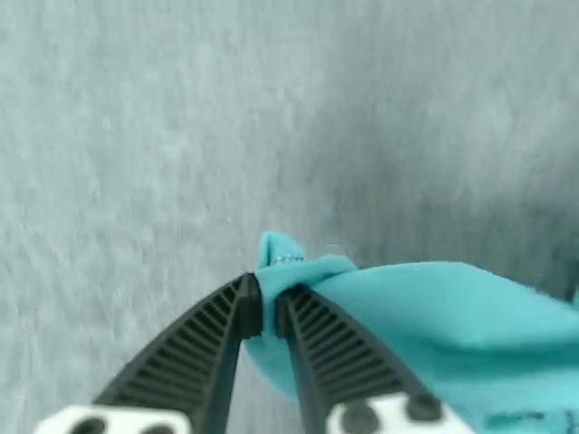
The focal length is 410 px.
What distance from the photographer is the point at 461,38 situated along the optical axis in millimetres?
285

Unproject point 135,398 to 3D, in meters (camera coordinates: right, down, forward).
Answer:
(-0.030, 0.035, 0.080)

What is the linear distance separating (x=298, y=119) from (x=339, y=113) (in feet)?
0.093

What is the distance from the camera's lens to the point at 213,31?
279 mm

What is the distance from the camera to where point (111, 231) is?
25.6 centimetres

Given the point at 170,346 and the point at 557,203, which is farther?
the point at 557,203

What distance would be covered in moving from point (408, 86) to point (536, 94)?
0.089 metres

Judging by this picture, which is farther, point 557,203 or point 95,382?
point 557,203

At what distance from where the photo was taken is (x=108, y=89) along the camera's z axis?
0.886 ft

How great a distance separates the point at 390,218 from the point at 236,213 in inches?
3.89

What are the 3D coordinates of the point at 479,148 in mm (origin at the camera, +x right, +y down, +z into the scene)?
(128, -47, 274)

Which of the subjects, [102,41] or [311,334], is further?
[102,41]

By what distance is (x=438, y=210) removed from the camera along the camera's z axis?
266mm

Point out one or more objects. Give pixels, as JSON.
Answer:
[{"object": "teal shirt", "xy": [425, 312]}]

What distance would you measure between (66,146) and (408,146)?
222 mm

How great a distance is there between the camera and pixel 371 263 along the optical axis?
0.258 m

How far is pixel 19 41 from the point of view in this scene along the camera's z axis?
273mm

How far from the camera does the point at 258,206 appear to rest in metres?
0.262
